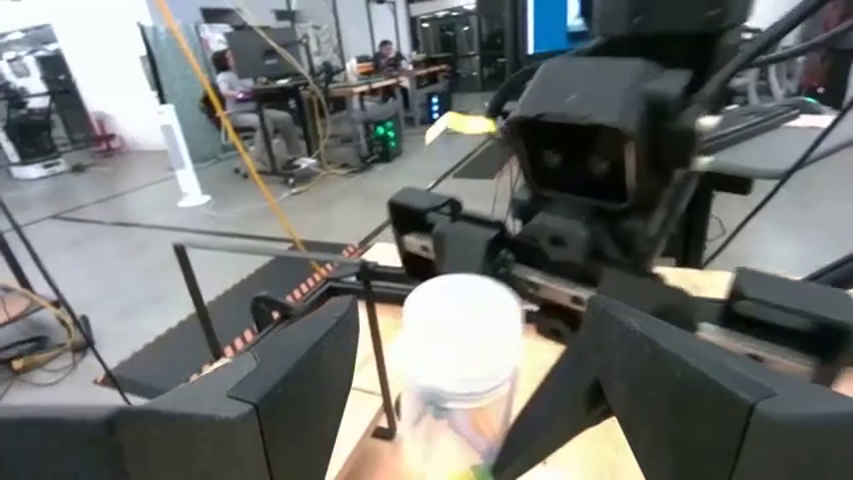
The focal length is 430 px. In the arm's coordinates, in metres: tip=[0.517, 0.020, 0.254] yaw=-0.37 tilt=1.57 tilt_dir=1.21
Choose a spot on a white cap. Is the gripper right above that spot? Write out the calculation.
White cap: pixel (463, 311)
Spot straight below the gripper: (470, 325)
Error right in the image ≈ -0.001 m
Error up in the image ≈ 0.004 m
Image right, in the arm's axes = (cos(yaw), sin(yaw)) = (cos(-0.37), sin(-0.37)) = (0.932, -0.362)
Image up, in the arm's axes = (-sin(yaw), cos(yaw)) = (0.362, 0.932)
Move = error right × image right + error up × image up = -0.001 × (0.932, -0.362) + 0.004 × (0.362, 0.932) = (0.001, 0.004) m
Goal = tip + move = (0.517, 0.020) + (0.001, 0.004) = (0.518, 0.024) m
Length of the move = √(0.001² + 0.004²) = 0.004 m
Lined up (within 0.02 m)? 0.004 < 0.02, so yes
